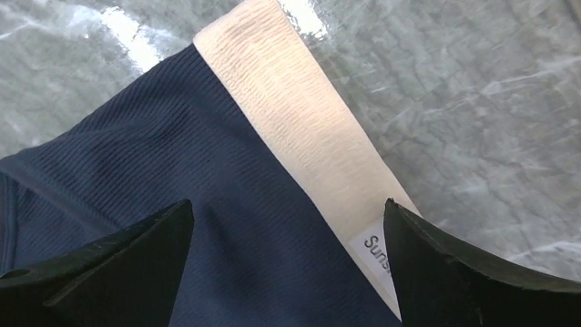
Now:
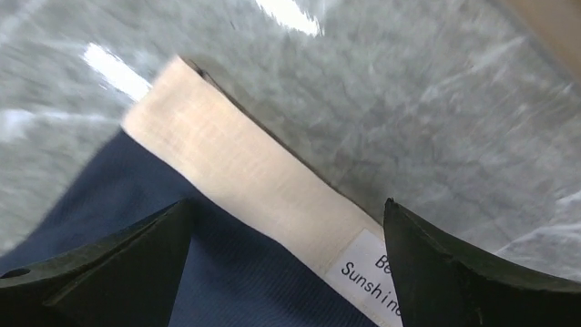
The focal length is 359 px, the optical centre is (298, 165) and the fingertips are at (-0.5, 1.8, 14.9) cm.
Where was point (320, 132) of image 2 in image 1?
[379, 100]
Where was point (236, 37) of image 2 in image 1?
out of view
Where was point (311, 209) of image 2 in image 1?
[352, 171]
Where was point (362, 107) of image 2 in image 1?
[426, 86]
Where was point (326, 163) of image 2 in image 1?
[377, 132]
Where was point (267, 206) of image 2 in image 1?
[311, 157]
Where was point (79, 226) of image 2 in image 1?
[117, 135]
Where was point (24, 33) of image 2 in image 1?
out of view
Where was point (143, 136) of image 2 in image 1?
[212, 56]
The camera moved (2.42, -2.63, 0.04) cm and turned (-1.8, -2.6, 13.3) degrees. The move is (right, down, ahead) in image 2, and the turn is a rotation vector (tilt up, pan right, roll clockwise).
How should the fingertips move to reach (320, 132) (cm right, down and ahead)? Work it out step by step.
In image 1: (379, 100)
Lens distortion: small
Without the rotation = (379, 100) rotated by (1.8, 2.6, -13.3) degrees = (378, 68)
Parallax in y = 68 - 132 = -64 px
Pixels from centre = 68 - 165 = -97 px
Depth = (focal length × move down - pixels from centre × move ahead) / parallax = (359 × (-2.63) - (-97) × 0.04) / (-64) = (-944.17 - (-3.88)) / (-64) = -940.29 / (-64) = 14.7 cm
Right of the camera = (x - centre x) × depth / focal length = (320 - 298) × 14.7 / 359 = 0.9 cm
Down from the camera = (y - centre y) × depth / focal length = (132 - 165) × 14.7 / 359 = -1.4 cm
From the fingertips = (right, down, depth) - fingertips = (0.9, -1.4, 14.7) - (-0.5, 1.8, 14.9) = (1.4, -3.2, -0.2) cm
Between the fingers? no
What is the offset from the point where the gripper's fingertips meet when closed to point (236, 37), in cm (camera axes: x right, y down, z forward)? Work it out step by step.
In image 1: out of view, so can't triangulate
Estimated depth ≈ 14.0 cm
Right of the camera = (x - centre x) × depth / focal length = (236 - 298) × 14.0 / 359 = -2.4 cm
Down from the camera = (y - centre y) × depth / focal length = (37 - 165) × 14.0 / 359 = -5.0 cm
From the fingertips = (right, down, depth) - fingertips = (-2.4, -5.0, 14.0) - (-0.5, 1.8, 14.9) = (-1.9, -6.8, -0.9) cm
Between the fingers? no
